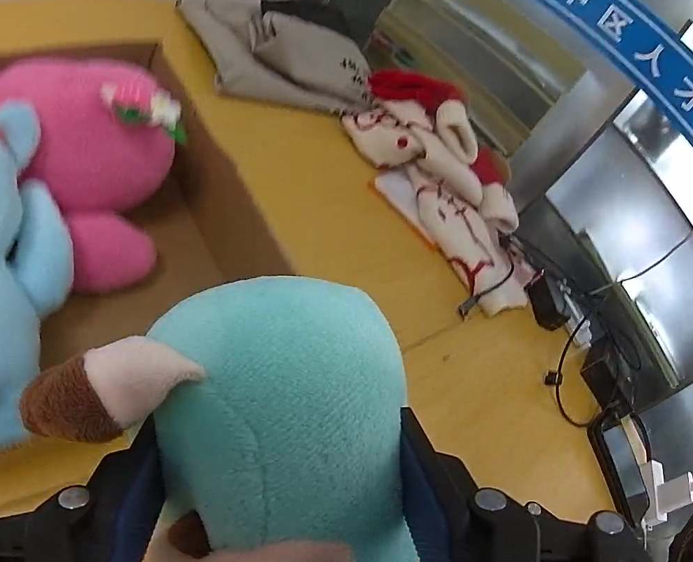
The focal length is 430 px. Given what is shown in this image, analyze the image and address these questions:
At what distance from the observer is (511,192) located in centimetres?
69.9

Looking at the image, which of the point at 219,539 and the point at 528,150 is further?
the point at 528,150

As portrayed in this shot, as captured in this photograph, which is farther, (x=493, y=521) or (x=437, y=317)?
(x=437, y=317)

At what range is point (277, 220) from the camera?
1.386 feet

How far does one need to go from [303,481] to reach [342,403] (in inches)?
0.79

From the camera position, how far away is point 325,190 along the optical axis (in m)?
0.49

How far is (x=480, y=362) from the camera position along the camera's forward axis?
45.0 cm

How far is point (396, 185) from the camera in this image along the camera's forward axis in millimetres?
566

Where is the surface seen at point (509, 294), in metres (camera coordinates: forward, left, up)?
(0.529, -0.211, -0.016)

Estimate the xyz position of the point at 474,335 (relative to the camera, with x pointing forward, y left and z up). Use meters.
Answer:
(0.472, -0.147, -0.060)

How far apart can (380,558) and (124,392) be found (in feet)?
0.25

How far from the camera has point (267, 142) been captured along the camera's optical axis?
0.50 metres

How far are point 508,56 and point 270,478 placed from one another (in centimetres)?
76.4

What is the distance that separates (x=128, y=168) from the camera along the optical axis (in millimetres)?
266

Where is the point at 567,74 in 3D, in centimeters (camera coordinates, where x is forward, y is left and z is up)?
(57.2, -36.8, 33.0)

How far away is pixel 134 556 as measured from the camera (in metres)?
0.07

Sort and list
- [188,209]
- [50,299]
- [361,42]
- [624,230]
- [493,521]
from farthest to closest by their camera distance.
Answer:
[361,42]
[624,230]
[188,209]
[50,299]
[493,521]

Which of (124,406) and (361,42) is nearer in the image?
(124,406)

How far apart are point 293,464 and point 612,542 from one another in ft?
0.24

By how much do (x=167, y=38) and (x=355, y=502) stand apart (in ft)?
2.29

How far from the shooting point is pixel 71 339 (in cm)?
24.3

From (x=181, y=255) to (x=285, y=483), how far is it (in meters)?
0.28

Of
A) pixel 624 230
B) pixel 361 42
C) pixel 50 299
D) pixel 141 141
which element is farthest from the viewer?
pixel 361 42
